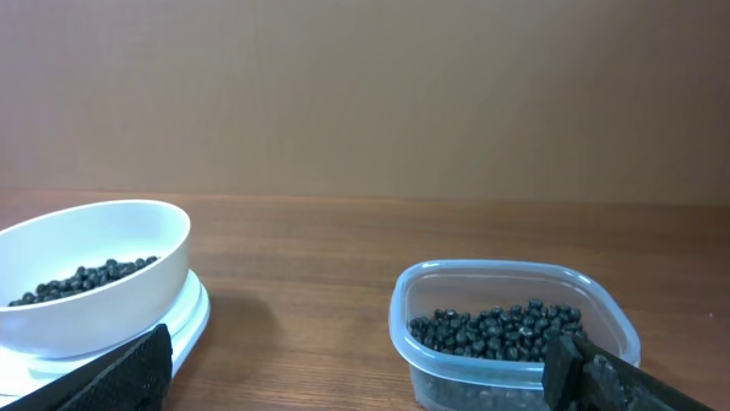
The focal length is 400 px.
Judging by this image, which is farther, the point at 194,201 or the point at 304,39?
the point at 194,201

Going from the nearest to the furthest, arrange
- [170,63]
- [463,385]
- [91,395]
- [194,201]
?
[91,395] → [463,385] → [170,63] → [194,201]

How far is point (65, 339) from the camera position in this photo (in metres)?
0.266

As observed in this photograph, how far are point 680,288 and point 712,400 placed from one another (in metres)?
0.151

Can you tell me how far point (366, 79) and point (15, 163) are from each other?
63.1cm

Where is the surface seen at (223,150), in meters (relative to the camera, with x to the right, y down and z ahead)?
(-0.224, -0.087, 0.630)

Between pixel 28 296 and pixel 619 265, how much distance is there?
58.8 cm

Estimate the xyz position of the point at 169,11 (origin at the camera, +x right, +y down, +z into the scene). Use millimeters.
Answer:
(-271, -269, 549)

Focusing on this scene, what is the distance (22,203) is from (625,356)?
2.723ft

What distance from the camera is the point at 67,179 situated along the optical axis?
68.4 centimetres

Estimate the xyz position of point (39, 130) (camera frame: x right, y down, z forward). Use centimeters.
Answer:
(-53.8, -12.4, 65.1)

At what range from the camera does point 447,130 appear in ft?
1.895

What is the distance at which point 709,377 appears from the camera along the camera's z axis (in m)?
0.311

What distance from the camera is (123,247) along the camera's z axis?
39.2 cm

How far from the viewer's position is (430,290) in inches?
13.04

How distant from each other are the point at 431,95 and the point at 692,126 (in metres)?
0.358

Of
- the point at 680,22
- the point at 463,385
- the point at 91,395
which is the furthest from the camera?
the point at 680,22

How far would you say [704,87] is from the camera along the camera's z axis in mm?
516

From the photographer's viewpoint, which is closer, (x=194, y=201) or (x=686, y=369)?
(x=686, y=369)

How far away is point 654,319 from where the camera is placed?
371mm

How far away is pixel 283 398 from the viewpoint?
301 mm

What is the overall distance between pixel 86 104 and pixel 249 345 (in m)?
0.516

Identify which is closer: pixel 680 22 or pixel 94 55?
pixel 680 22
